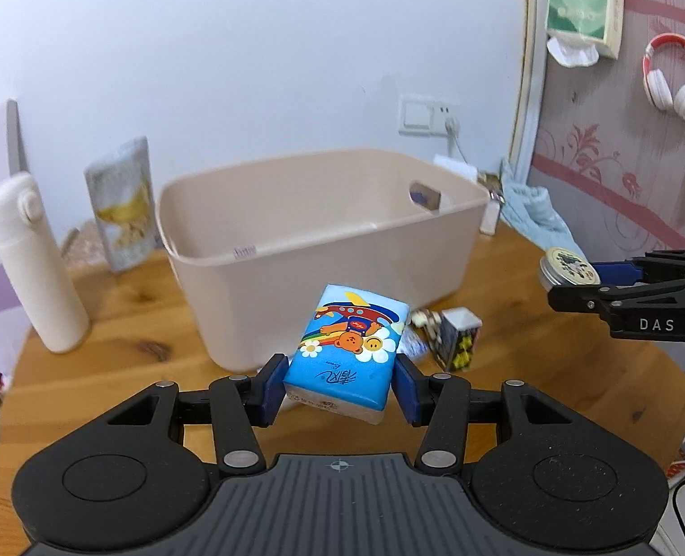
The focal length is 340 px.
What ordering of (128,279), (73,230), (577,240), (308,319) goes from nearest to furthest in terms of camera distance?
(308,319), (128,279), (73,230), (577,240)

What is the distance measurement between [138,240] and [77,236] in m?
0.22

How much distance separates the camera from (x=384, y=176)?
0.43 m

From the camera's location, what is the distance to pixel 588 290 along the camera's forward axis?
177 millimetres

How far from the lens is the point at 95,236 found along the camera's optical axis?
458 mm

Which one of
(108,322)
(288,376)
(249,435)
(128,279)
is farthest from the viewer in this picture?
(128,279)

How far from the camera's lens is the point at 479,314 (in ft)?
1.10

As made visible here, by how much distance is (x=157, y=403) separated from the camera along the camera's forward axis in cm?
8.1

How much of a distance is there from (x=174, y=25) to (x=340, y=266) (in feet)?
1.78

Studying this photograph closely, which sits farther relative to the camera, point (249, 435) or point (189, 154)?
point (189, 154)

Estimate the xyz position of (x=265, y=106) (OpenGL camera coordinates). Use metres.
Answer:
(-0.142, 0.320, -0.555)

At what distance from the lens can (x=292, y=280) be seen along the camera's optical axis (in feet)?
0.71

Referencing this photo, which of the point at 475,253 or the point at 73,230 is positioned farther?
the point at 73,230

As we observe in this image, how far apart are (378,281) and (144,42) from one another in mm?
566

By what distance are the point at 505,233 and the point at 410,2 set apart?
521 millimetres

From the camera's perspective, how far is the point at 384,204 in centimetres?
45.1

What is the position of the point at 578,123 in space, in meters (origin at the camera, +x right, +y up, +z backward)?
(0.596, 0.391, -0.623)

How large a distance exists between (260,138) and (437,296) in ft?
1.50

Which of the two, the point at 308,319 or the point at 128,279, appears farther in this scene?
the point at 128,279

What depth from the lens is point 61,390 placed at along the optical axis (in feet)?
0.72

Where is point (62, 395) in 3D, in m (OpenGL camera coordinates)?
(-0.260, -0.109, -0.216)

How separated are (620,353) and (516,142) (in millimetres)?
738

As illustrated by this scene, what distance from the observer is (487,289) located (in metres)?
0.37
